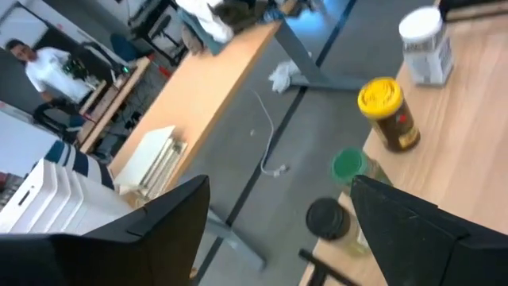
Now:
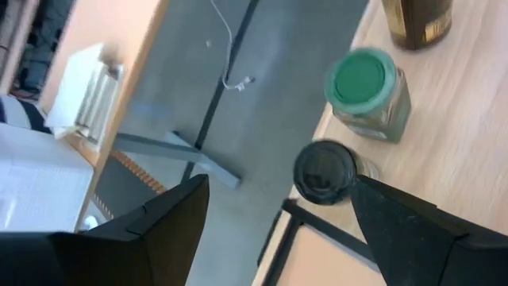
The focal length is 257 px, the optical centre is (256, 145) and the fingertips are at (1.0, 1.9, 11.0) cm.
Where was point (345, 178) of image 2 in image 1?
[337, 221]
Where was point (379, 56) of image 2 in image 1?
[359, 152]
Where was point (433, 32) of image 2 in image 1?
[405, 142]
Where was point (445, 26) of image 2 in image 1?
[413, 139]
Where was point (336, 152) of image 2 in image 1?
[331, 203]
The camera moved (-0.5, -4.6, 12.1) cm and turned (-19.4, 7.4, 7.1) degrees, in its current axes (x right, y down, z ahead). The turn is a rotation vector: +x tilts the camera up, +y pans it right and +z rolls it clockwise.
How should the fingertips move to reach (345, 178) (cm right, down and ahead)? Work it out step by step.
In image 1: (337, 221)
Lens distortion: small
Corrected for the turn = (337, 221) rotated by (19.4, -7.4, -7.1) degrees = (302, 123)
Disparity in y = 123 - 178 = -55 px
Pixels from centre = 123 - 145 = -22 px
Depth = (focal length × move down - pixels from centre × move ahead) / disparity = (257 × (-4.6) - (-22) × 12.1) / (-55) = (-1182.2 - (-266.2)) / (-55) = -916 / (-55) = 16.7 cm
Right of the camera = (x - centre x) × depth / focal length = (345 - 256) × 16.7 / 257 = 5.8 cm
Down from the camera = (y - centre y) × depth / focal length = (178 - 145) × 16.7 / 257 = 2.1 cm
Offset = (right, down, depth) - fingertips = (5.8, 2.1, 16.7) - (1.0, 1.9, 11.0) = (4.8, 0.2, 5.7) cm
Between the fingers? no
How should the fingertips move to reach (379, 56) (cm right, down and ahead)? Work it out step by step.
In image 1: (359, 152)
Lens distortion: small
Corrected for the turn = (359, 152) rotated by (19.4, -7.4, -7.1) degrees = (321, 53)
Disparity in x = 321 - 379 = -58 px
Pixels from centre = 321 - 256 = 65 px
Depth = (focal length × move right - pixels from centre × move ahead) / disparity = (257 × (-0.5) - 65 × 12.1) / (-58) = (-128.5 - 786.5) / (-58) = -915 / (-58) = 15.8 cm
Right of the camera = (x - centre x) × depth / focal length = (379 - 256) × 15.8 / 257 = 7.6 cm
Down from the camera = (y - centre y) × depth / focal length = (56 - 145) × 15.8 / 257 = -5.5 cm
Offset = (right, down, depth) - fingertips = (7.6, -5.5, 15.8) - (1.0, 1.9, 11.0) = (6.6, -7.4, 4.8) cm
Between the fingers? no
